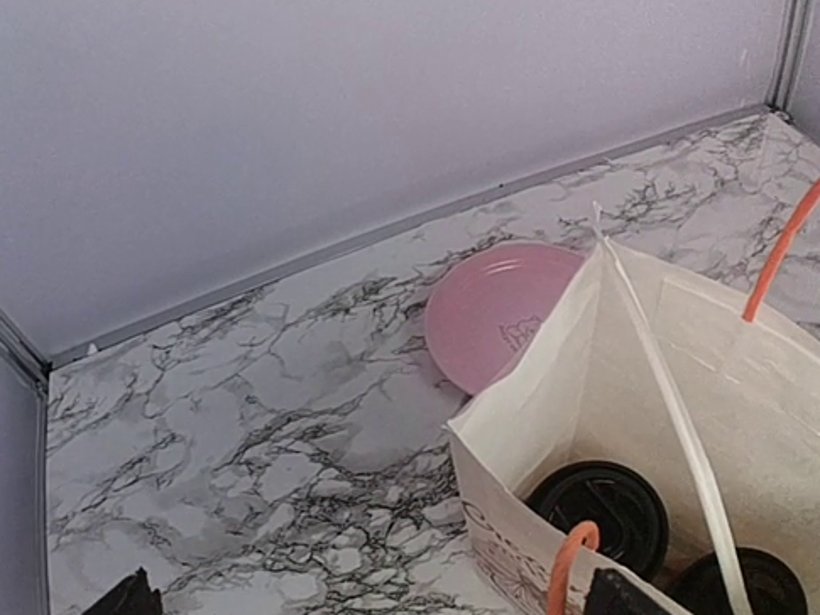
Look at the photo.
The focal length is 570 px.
the bag located at (646, 345) approach depth from the gripper tips: 5.6 inches
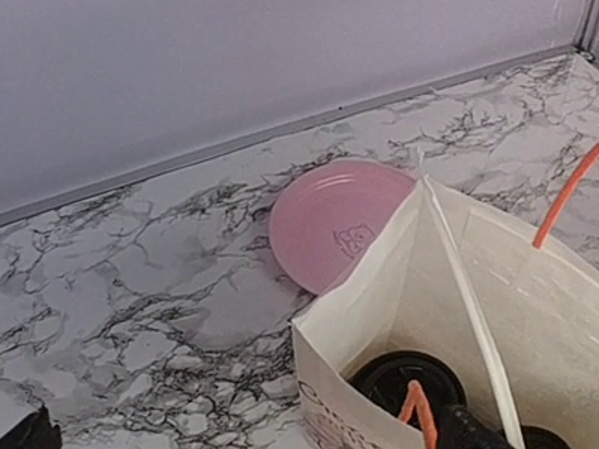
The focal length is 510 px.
the bag located at (587, 371) approach depth from the gripper tips: 4.2 inches
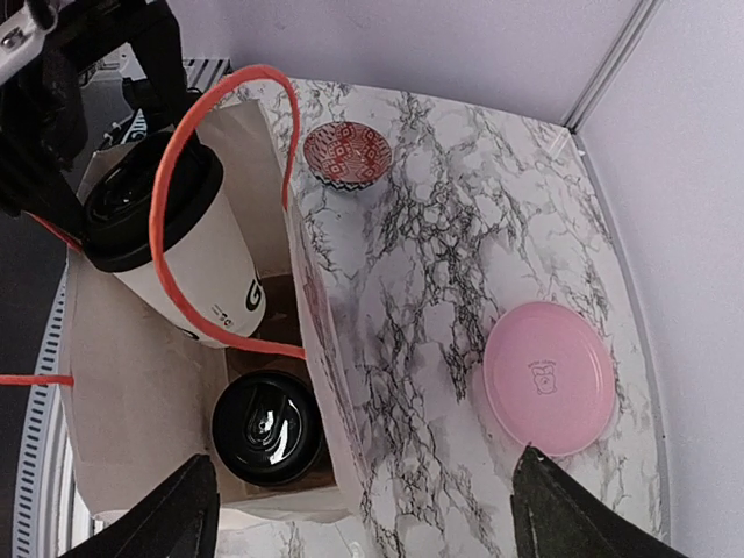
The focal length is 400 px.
the paper bag located at (141, 401) approach depth from the gripper tips: 3.9 inches
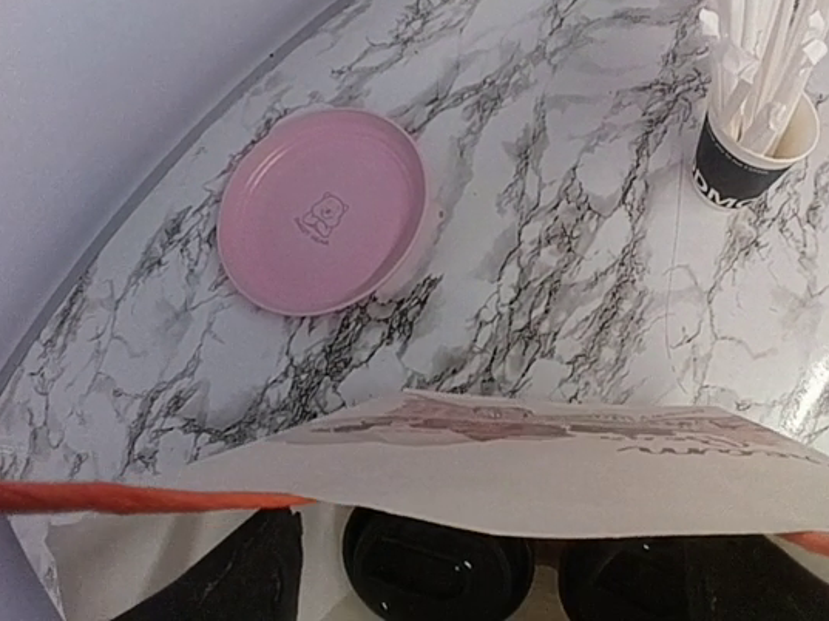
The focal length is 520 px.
the takeout cup located at (732, 173) approach depth from the gripper tips: 11.3 inches
